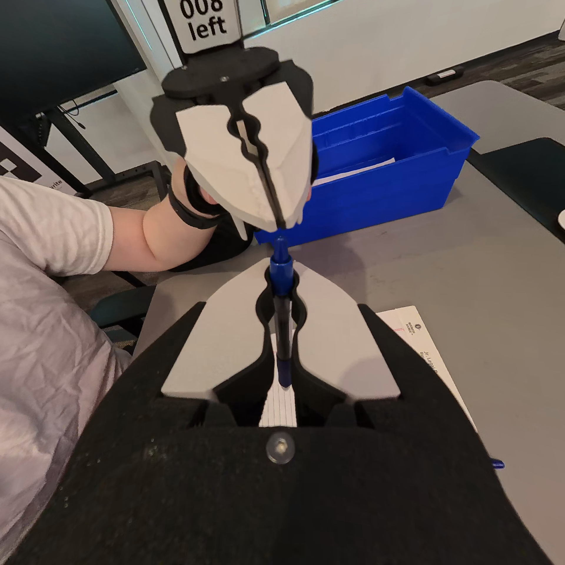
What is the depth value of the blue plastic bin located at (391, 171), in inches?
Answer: Roughly 11.4 inches.
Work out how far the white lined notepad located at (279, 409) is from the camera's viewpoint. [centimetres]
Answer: Roughly 25.1 centimetres.
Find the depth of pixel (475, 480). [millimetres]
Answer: Roughly 48 millimetres.
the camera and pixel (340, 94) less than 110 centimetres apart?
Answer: No.
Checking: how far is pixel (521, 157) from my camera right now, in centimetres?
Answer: Roughly 37.1 centimetres.
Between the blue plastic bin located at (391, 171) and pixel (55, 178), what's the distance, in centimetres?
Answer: Roughly 76.4 centimetres.
